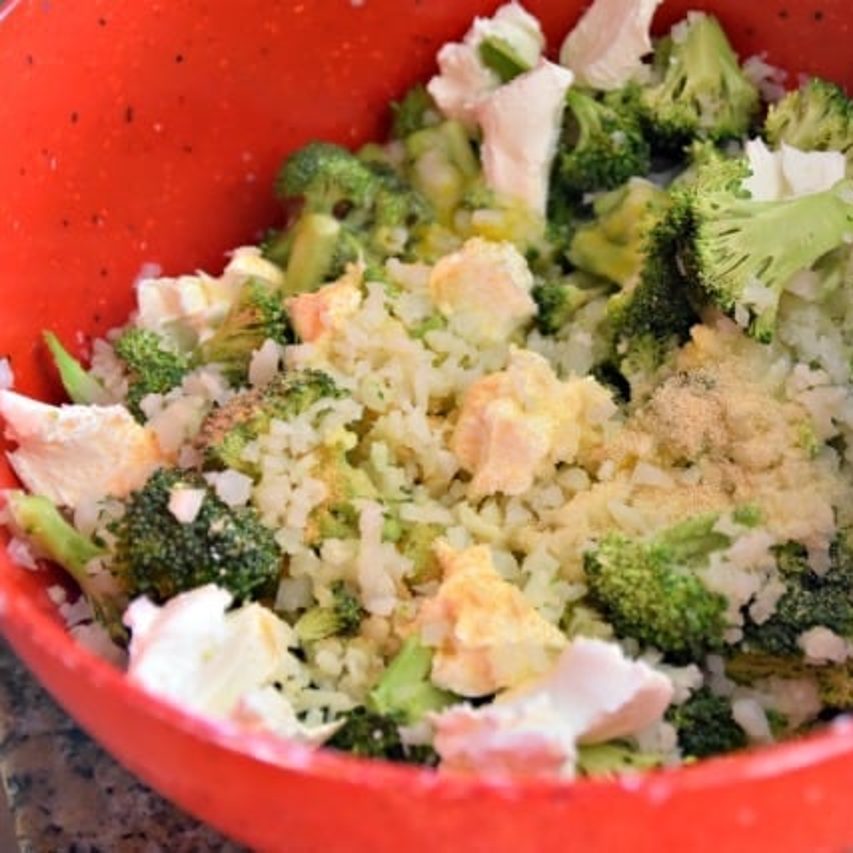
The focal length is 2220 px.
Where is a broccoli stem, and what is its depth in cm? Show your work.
Position in the image: (68, 556)
Edge pixels: (16, 492), (126, 640)
Size in the image = sqrt((126 - 16)^2 + (640 - 492)^2) = 184 px
Real size ≈ 3.6 cm
Distance from the camera = focal length * real size / size in the image = 2220 * 3.6 / 184 = 43.4 cm
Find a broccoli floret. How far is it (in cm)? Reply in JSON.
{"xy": [762, 238], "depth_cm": 45.7}
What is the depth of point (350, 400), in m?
0.448
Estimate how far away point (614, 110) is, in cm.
50.1
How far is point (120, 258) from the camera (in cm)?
49.5
